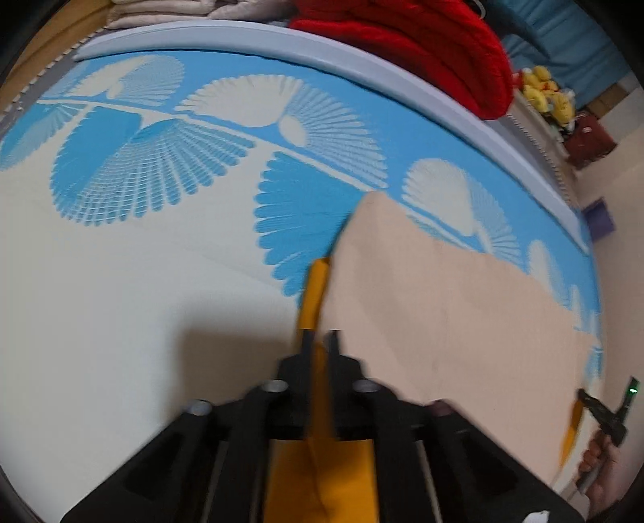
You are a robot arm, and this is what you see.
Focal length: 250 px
Are the camera and pixel (164,399) separated by more than 6 cm? Return a boolean.

True

From the camera's point of view, is pixel (461,106) or pixel (258,196) farther away?

Pixel (461,106)

Locate a large beige garment and estimate the distance from the camera (cm). Don't guess: give 'n/a' if it isn't shown.

(442,314), 20.3 cm

